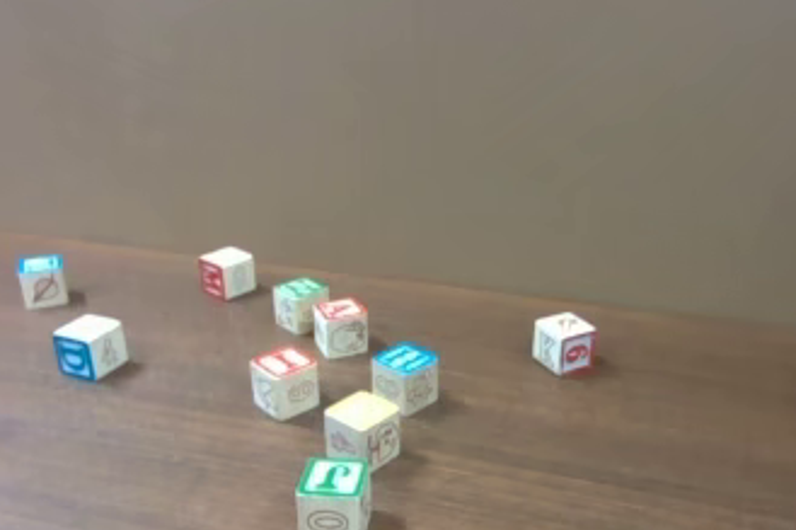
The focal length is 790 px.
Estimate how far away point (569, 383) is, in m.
0.515
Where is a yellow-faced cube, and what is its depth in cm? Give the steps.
Pixel: (364, 417)
Opposite edges: (325, 431), (398, 431)
Size in the image = 398 − 325 = 73 px
Actual size ≈ 3.8 cm
Depth = focal length × actual size ÷ size in the image = 790 × 3.8 ÷ 73 = 41.1 cm
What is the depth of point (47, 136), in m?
0.692
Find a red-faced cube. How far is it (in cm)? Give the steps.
Pixel: (562, 332)
Opposite edges: (533, 343), (593, 343)
Size in the image = 593 − 533 = 60 px
Actual size ≈ 4.0 cm
Depth = focal length × actual size ÷ size in the image = 790 × 4.0 ÷ 60 = 52.7 cm
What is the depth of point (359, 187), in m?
0.642
